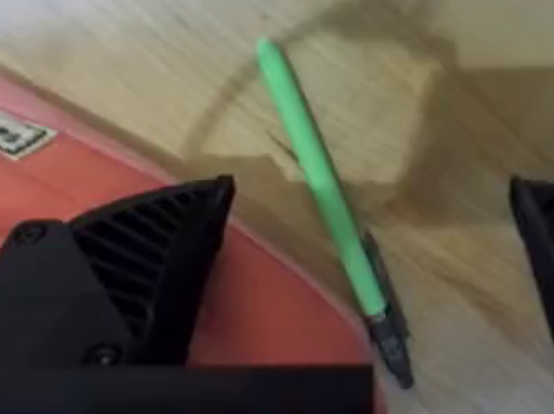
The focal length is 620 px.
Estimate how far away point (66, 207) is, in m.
0.204
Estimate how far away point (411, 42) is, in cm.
23.1
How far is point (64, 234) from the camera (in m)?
0.167
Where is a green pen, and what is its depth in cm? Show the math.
Location: (386, 325)
Edge pixels: (267, 39), (411, 384)
Span in the image = √((411 - 267)² + (384 - 39)²) = 374 px
True span ≈ 14.7 cm
Distance = focal length · true span / span in the image = 620 · 14.7 / 374 = 24.4 cm
